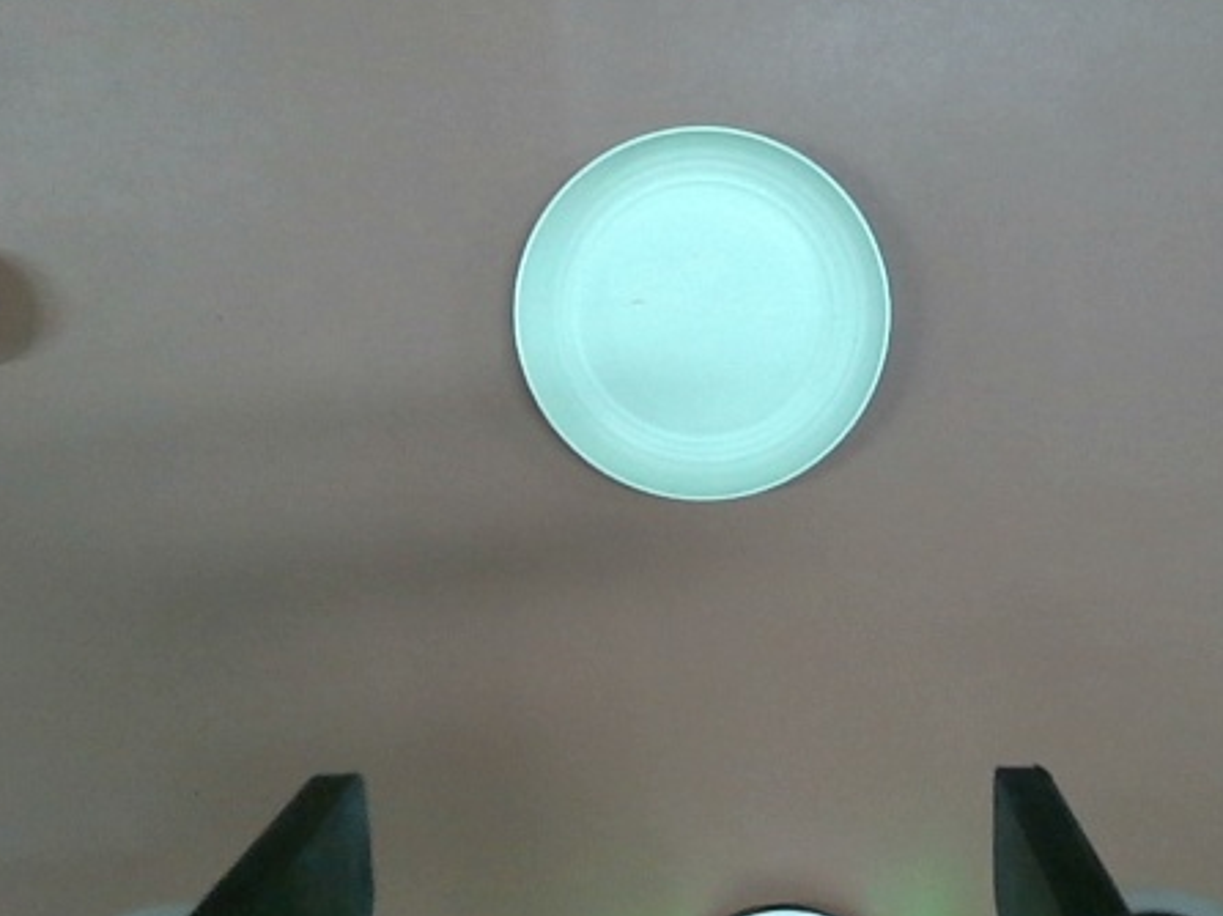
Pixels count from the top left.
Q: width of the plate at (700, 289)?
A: about 22.5 cm
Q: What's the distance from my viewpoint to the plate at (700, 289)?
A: about 65.2 cm
